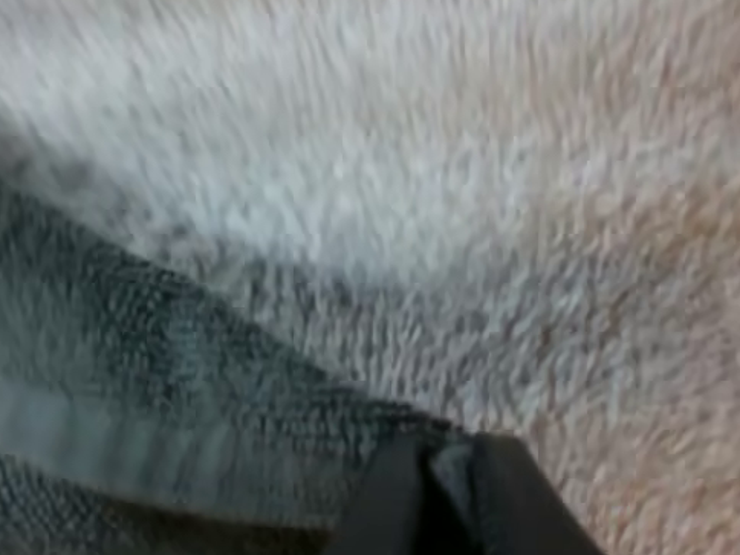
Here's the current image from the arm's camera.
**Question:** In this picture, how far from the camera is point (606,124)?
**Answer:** 159 mm

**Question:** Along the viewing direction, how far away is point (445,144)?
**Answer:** 164 mm

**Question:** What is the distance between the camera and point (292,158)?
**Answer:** 169 mm

